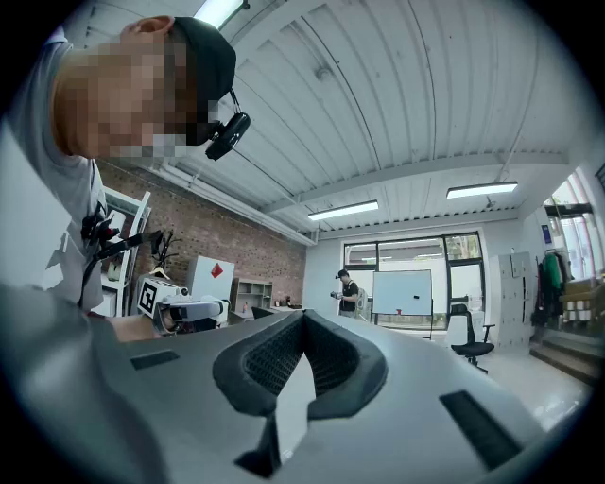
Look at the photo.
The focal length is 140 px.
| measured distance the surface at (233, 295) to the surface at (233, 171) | 2.1 m |
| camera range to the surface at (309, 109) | 1.1 m |
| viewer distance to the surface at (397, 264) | 3.2 m |
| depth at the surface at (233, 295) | 2.3 m |
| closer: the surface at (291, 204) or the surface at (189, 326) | The surface at (189, 326) |
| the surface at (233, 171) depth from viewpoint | 2.0 m |
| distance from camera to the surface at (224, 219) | 2.4 m |
